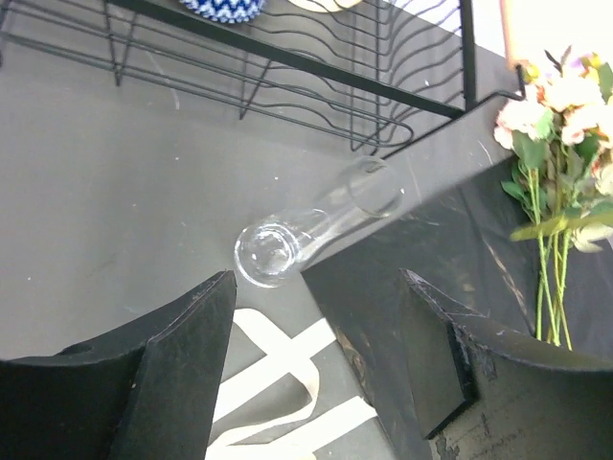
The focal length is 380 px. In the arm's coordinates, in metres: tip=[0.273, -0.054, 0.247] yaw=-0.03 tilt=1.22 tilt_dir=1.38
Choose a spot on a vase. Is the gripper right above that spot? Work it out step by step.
Vase: pixel (275, 248)
Spot straight below the gripper: (218, 320)
Error right in the picture ≈ 0.052 m
Error up in the picture ≈ 0.075 m
Picture right, in the arm's axes = (cos(yaw), sin(yaw)) = (cos(-0.03), sin(-0.03)) = (1.000, -0.030)
Picture up, in the arm's axes = (-sin(yaw), cos(yaw)) = (0.030, 1.000)
Move = error right × picture right + error up × picture up = 0.052 × (1.000, -0.030) + 0.075 × (0.030, 1.000) = (0.054, 0.073) m
Target = tip + move = (0.273, -0.054) + (0.054, 0.073) = (0.327, 0.019) m
Length of the move = √(0.054² + 0.073²) = 0.091 m
Lined up (within 0.02 m)? 0.091 ≥ 0.02, so no
